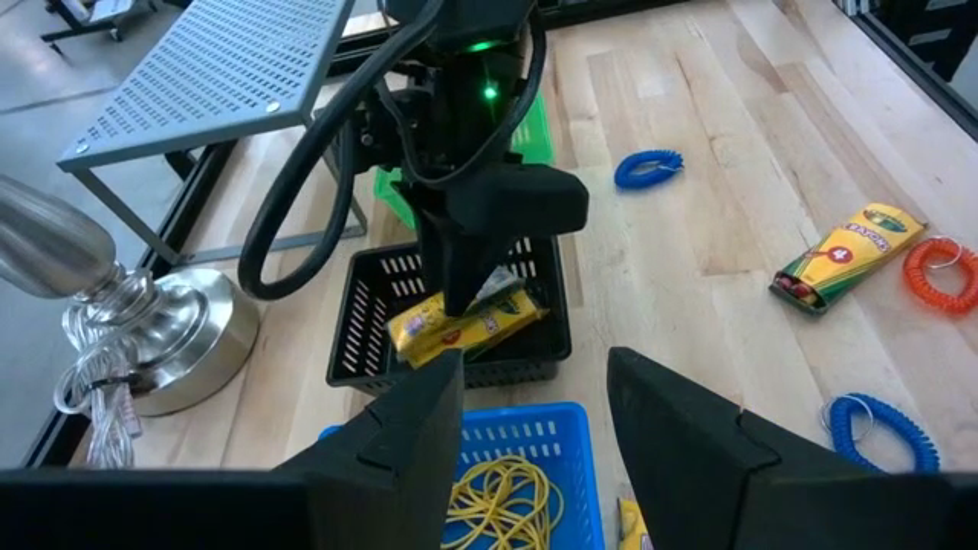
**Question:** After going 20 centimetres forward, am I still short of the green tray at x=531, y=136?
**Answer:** Yep.

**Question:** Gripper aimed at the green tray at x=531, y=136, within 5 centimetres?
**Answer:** Yep.

